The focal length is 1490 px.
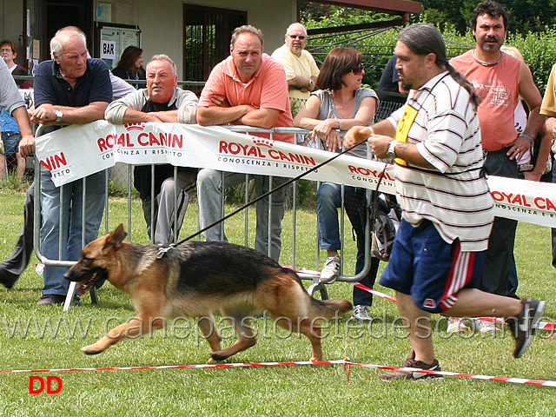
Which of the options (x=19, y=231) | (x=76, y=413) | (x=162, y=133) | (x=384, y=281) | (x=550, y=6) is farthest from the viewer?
(x=550, y=6)

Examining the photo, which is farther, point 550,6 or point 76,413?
point 550,6

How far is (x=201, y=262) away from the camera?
31.3ft

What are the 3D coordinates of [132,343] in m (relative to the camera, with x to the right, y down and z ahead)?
(-0.99, 0.92, 10.17)

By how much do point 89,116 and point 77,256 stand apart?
1.33 metres

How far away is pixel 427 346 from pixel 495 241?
3.23 meters

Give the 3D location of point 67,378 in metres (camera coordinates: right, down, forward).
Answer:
(-1.21, 0.97, 8.55)

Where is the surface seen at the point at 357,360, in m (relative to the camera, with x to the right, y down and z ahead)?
(0.51, 0.98, 9.59)

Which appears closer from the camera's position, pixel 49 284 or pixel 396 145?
pixel 396 145

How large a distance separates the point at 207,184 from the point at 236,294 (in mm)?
2278

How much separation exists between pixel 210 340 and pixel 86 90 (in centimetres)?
342

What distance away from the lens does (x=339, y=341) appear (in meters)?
10.5

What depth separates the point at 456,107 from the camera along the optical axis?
7878 millimetres

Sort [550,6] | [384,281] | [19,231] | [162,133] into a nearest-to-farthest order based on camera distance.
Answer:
[384,281], [162,133], [19,231], [550,6]

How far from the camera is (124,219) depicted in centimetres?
1979

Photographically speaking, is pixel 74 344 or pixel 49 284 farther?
pixel 49 284

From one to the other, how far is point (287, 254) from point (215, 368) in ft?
26.1

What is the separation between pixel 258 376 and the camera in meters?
8.79

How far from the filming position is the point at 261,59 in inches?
471

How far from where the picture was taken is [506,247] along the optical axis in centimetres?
1175

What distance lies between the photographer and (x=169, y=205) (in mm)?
12100

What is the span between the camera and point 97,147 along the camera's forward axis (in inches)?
474

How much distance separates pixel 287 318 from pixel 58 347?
1.57 meters
